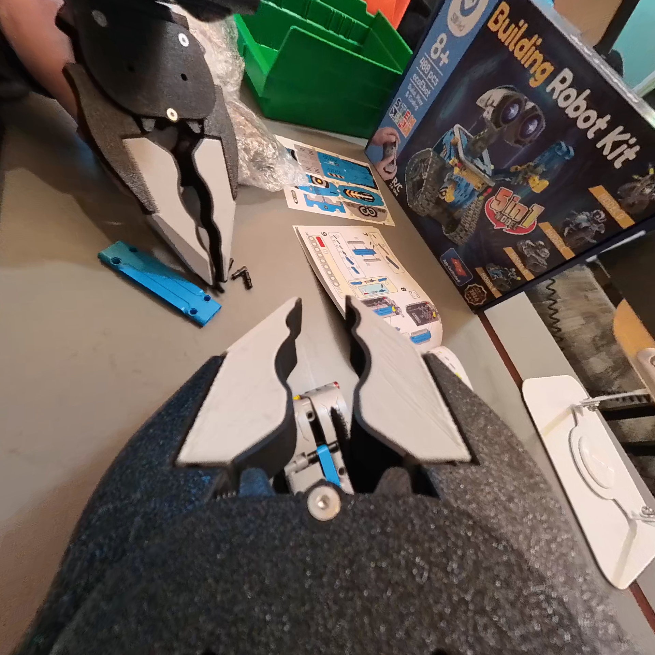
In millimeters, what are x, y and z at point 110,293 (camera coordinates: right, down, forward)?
(-156, -24, 197)

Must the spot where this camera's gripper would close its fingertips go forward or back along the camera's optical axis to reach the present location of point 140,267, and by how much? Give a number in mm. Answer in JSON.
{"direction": "forward", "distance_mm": 55}

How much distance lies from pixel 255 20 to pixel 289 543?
24.84 inches

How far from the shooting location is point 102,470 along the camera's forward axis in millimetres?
156

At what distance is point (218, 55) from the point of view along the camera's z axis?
31.2 cm

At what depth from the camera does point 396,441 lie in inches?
2.62

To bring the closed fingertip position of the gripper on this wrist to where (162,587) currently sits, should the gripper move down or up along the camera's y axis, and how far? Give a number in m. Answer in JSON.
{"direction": "down", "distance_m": 0.055}

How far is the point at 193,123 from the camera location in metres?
0.18

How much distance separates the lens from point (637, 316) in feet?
0.90

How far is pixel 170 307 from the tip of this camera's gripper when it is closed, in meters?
0.13

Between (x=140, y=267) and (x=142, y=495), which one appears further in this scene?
(x=140, y=267)

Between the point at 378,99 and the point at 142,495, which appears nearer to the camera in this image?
the point at 142,495

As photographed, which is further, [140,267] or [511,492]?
[140,267]

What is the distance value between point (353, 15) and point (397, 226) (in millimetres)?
400

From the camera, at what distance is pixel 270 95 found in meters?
0.35

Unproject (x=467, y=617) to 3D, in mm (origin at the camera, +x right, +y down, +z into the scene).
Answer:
(20, 41, 39)

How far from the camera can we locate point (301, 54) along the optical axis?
0.31 meters

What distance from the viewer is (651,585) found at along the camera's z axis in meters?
0.31

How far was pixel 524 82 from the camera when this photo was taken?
27.3 centimetres

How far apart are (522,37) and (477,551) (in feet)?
1.37

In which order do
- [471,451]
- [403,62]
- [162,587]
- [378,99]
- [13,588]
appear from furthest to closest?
[403,62] > [378,99] > [13,588] > [471,451] > [162,587]

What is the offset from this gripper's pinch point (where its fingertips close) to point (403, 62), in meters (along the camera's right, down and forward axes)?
(0.131, -0.438, 0.318)

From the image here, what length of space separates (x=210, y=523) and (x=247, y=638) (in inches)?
0.66

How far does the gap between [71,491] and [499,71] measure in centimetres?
49.4

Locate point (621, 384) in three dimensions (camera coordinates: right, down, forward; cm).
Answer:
(227.3, 44.0, 212.8)

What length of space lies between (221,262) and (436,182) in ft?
1.04

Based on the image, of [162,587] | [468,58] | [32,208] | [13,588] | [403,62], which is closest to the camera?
[162,587]
